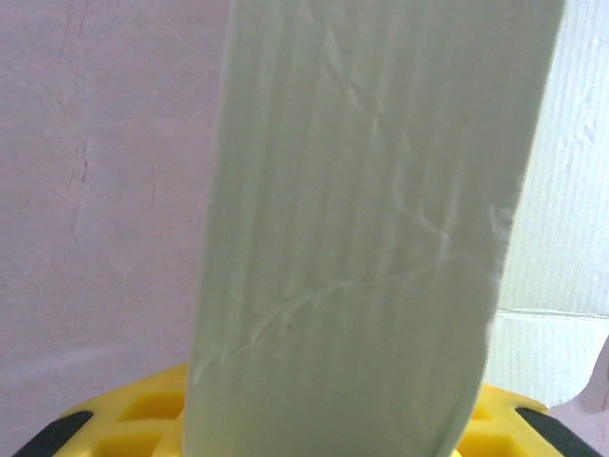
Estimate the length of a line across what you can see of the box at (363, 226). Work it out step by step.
Physical size: about 3.9 cm
Edges: (209, 209), (507, 243)
Size in the image = sqrt((507 - 209)^2 + (243 - 209)^2) = 300 px
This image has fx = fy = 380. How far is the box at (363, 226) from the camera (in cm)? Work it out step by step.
Depth = focal length * physical size / size in the image = 380 * 3.9 / 300 = 4.9 cm
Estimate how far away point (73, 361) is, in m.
0.151
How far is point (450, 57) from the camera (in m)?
0.047
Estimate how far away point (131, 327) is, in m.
0.150
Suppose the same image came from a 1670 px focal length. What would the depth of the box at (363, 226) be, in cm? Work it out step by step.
Depth = focal length * physical size / size in the image = 1670 * 3.9 / 300 = 21.7 cm
